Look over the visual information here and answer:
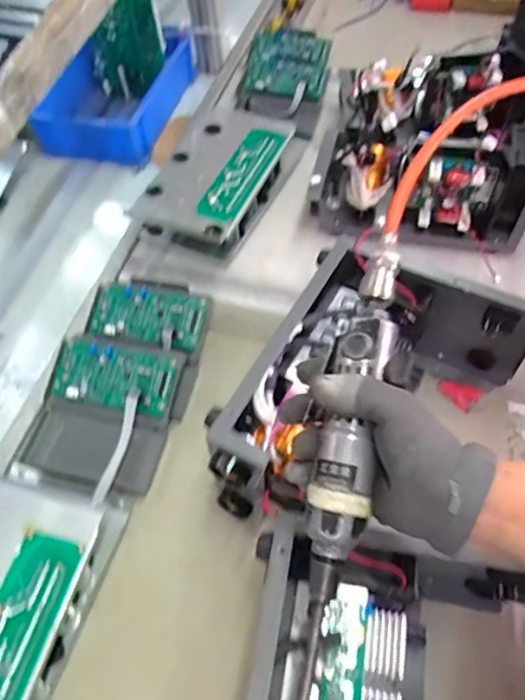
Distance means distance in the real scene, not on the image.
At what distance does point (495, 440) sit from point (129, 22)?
2.755ft

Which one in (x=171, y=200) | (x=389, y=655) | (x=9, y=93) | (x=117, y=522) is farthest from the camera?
(x=171, y=200)

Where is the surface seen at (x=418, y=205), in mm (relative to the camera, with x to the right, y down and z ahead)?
(216, -201, 750)

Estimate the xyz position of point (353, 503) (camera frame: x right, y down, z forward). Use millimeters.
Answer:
(55, 93, 326)

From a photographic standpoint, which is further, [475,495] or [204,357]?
[204,357]

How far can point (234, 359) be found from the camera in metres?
0.66

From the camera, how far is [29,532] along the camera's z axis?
504 millimetres

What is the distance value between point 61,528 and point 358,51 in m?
1.32

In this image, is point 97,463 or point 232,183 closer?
point 97,463

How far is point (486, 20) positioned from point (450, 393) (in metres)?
1.05

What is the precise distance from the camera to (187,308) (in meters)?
0.67

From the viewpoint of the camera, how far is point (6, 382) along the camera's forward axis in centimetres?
67.9

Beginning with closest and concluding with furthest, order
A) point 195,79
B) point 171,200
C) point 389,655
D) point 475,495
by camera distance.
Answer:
point 475,495, point 389,655, point 171,200, point 195,79

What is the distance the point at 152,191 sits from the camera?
772 millimetres

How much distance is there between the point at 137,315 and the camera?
2.195 feet

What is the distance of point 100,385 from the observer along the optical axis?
24.37 inches

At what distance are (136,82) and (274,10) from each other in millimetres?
456

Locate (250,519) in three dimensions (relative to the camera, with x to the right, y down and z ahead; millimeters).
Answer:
(-12, 173, 550)

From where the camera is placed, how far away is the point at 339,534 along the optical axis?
32.4 cm

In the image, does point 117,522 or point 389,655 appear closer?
point 389,655

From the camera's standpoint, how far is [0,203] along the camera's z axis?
2.742 ft

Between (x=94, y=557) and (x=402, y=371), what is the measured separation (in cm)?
38.0

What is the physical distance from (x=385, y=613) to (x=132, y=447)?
312mm
